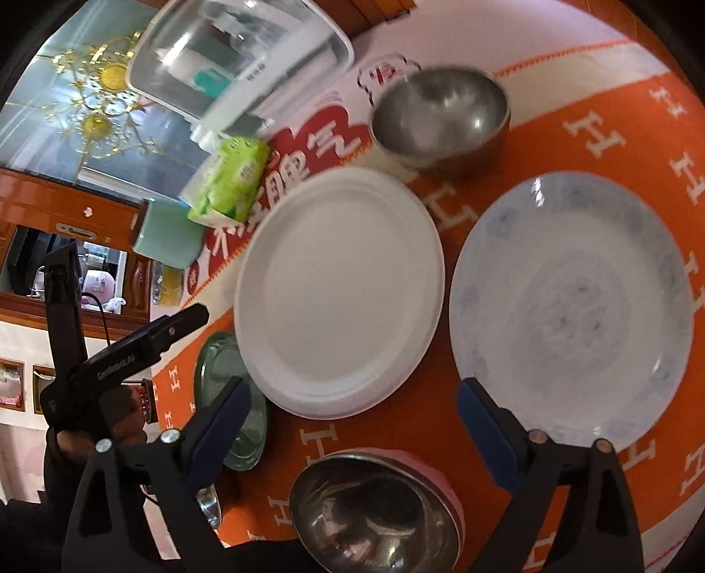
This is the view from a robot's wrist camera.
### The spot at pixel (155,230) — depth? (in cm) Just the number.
33.8

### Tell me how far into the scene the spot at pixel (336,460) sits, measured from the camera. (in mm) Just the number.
141

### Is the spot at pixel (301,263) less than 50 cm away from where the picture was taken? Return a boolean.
True

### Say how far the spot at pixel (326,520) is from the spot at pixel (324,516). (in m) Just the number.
0.004

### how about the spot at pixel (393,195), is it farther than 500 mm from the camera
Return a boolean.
False

